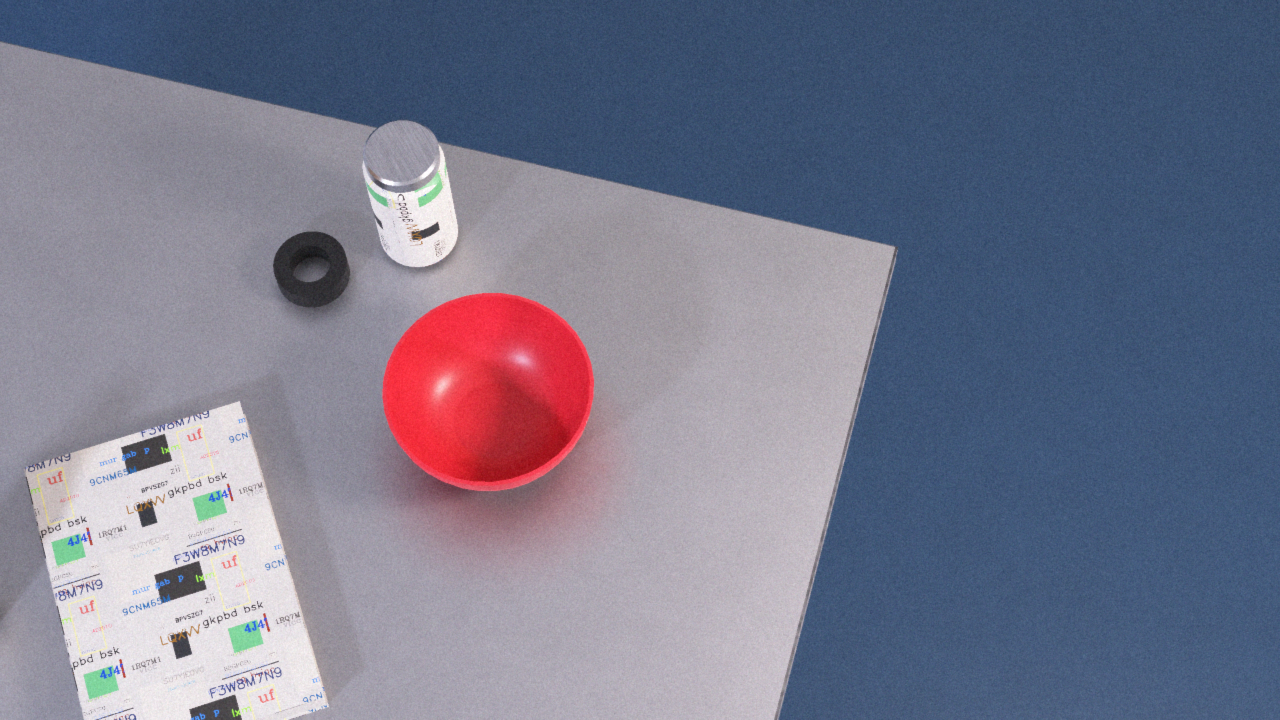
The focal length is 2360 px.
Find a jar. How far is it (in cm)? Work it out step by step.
Pixel: (410, 193)
Endpoints: (371, 202), (448, 183)
Size in the image = sqrt((448 - 371)^2 + (202 - 183)^2) = 79 px
Actual size ≈ 5.9 cm
Distance from the camera = focal length * actual size / size in the image = 2360 * 5.9 / 79 = 176.3 cm
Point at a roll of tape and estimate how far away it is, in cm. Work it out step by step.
Pixel: (306, 250)
Endpoints: (276, 279), (346, 259)
Size in the image = sqrt((346 - 276)^2 + (279 - 259)^2) = 73 px
Actual size ≈ 5.6 cm
Distance from the camera = focal length * actual size / size in the image = 2360 * 5.6 / 73 = 181.0 cm
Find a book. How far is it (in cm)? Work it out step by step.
Pixel: (174, 577)
Endpoints: (60, 619), (285, 554)
Size in the image = sqrt((285 - 60)^2 + (619 - 554)^2) = 234 px
Actual size ≈ 16.9 cm
Distance from the camera = focal length * actual size / size in the image = 2360 * 16.9 / 234 = 170.4 cm
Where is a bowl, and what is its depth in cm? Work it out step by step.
Pixel: (488, 391)
Endpoints: (416, 463), (561, 318)
Size in the image = sqrt((561 - 416)^2 + (463 - 318)^2) = 205 px
Actual size ≈ 15.4 cm
Distance from the camera = focal length * actual size / size in the image = 2360 * 15.4 / 205 = 177.3 cm
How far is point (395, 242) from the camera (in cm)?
182.7
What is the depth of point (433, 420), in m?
1.797
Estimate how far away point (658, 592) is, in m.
1.745
